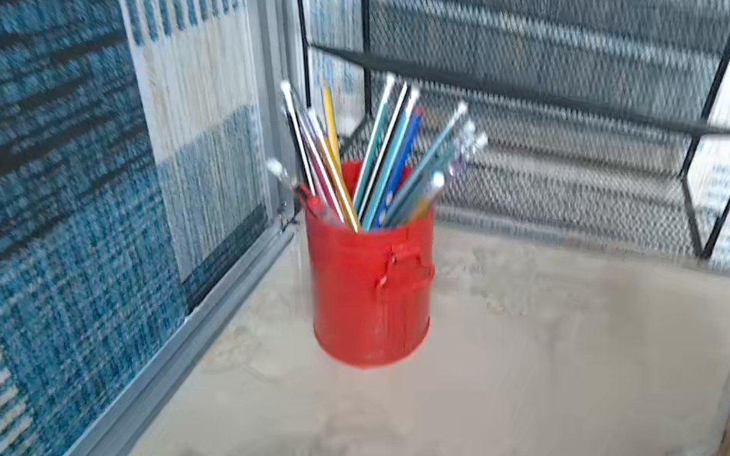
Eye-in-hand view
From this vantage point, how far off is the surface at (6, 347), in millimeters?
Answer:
360mm from the camera.
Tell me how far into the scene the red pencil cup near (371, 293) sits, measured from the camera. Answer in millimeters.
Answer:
I'd estimate 364mm.
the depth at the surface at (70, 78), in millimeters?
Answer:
About 353mm from the camera.
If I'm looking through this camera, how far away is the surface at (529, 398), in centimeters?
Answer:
36.2cm.
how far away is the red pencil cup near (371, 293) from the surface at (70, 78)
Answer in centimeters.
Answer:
They're about 21.6cm apart.
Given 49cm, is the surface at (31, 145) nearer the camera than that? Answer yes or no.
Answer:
yes
